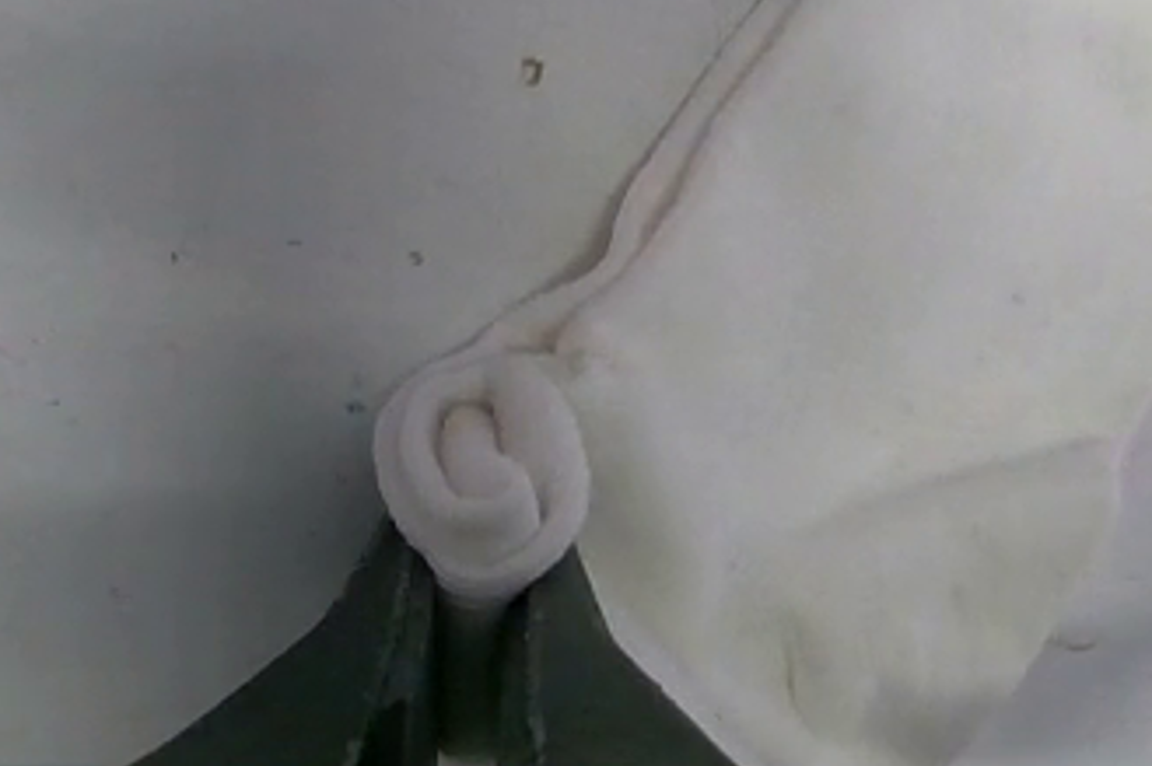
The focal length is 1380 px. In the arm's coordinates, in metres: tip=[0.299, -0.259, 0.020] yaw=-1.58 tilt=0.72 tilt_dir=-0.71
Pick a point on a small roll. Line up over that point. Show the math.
Small roll: at (474, 445)
Going straight down, the gripper lands at: (447, 511)
Offset right in the picture: about -0.002 m
Offset up in the picture: about 0.012 m
Picture right, in the arm's axes = (cos(yaw), sin(yaw)) = (cos(-1.58), sin(-1.58)) = (-0.009, -1.000)
Picture up, in the arm's axes = (-sin(yaw), cos(yaw)) = (1.000, -0.009)
Move = offset right * picture right + offset up * picture up = -0.002 * (-0.009, -1.000) + 0.012 * (1.000, -0.009) = (0.012, 0.002) m
Goal = tip + move = (0.299, -0.259) + (0.012, 0.002) = (0.311, -0.257) m
Distance to move = sqrt(0.012^2 + 0.002^2) = 0.012 m
Lined up before the move (within 0.02 m)? 0.012 < 0.02, so yes
